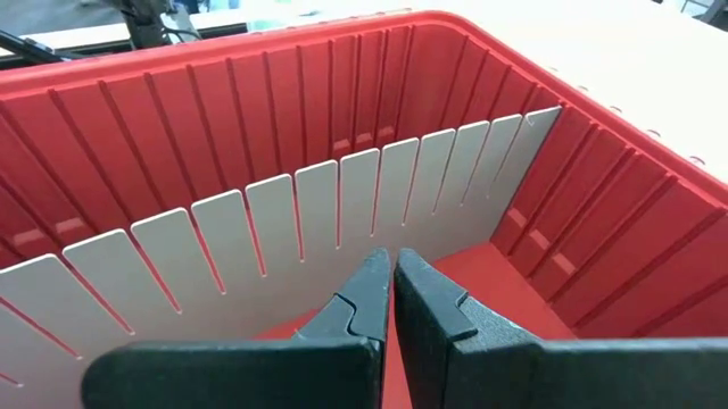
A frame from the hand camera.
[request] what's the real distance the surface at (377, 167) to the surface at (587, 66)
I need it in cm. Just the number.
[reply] 64
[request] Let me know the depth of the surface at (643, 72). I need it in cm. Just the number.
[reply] 69
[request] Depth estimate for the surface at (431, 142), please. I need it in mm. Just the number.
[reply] 271
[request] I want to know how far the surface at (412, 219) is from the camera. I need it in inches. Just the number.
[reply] 13
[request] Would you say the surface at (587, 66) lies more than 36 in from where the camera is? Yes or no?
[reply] no
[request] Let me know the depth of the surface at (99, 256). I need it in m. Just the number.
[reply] 0.19
